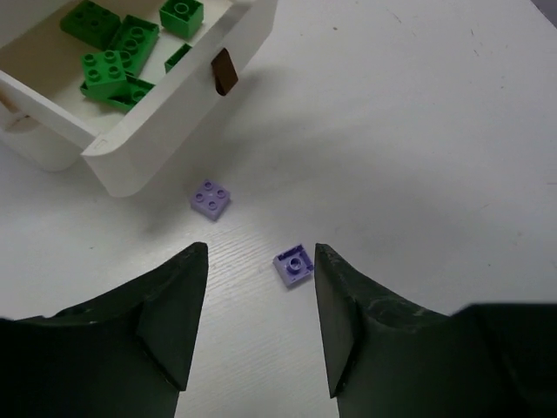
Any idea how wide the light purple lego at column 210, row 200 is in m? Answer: 0.034 m
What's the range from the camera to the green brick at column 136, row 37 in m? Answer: 0.323 m
